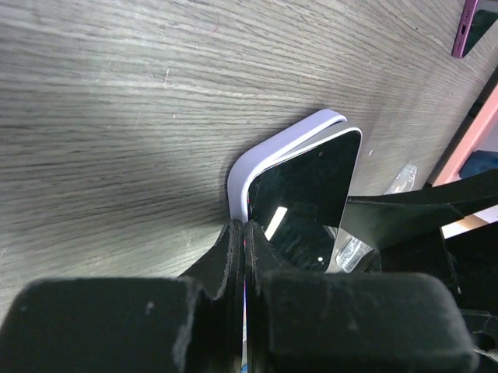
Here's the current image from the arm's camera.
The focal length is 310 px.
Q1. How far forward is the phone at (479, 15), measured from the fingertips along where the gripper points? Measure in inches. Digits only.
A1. 6.9

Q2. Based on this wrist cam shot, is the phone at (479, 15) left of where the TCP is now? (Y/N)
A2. N

